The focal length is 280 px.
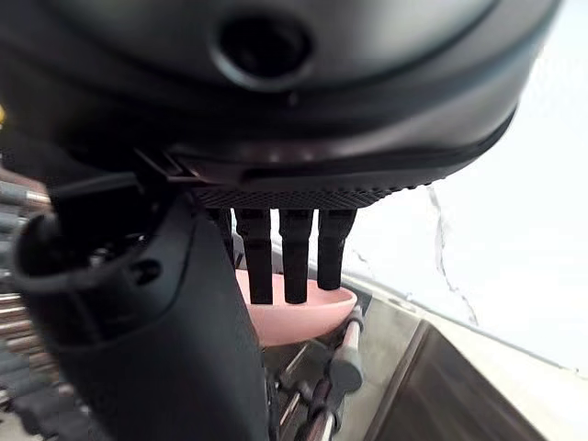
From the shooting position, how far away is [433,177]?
0.231 feet

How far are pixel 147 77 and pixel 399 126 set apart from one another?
0.156 ft

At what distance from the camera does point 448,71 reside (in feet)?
0.166

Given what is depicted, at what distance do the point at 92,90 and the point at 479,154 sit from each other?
8.3cm

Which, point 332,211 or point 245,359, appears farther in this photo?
point 332,211

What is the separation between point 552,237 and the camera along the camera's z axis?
0.393m

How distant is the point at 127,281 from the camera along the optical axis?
0.154 ft

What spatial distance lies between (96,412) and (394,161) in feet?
0.256

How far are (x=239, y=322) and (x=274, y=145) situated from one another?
0.148 feet

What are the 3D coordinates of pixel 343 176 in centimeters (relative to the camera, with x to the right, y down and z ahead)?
(1.2, -1.3, 6.7)

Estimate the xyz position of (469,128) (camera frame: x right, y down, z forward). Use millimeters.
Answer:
(39, -23, 61)

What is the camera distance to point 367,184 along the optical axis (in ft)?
0.232

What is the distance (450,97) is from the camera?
55mm

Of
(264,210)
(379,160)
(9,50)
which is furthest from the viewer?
(264,210)

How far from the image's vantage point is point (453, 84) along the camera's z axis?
2.07 inches

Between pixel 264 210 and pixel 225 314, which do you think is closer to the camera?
pixel 225 314

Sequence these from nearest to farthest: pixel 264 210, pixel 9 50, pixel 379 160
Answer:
pixel 9 50 < pixel 379 160 < pixel 264 210

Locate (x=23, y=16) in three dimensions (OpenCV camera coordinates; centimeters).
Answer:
(-3.9, -3.1, 3.8)

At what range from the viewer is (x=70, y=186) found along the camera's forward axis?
51 mm

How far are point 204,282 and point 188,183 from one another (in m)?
0.023

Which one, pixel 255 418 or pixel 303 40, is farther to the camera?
pixel 255 418

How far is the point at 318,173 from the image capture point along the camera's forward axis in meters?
0.064
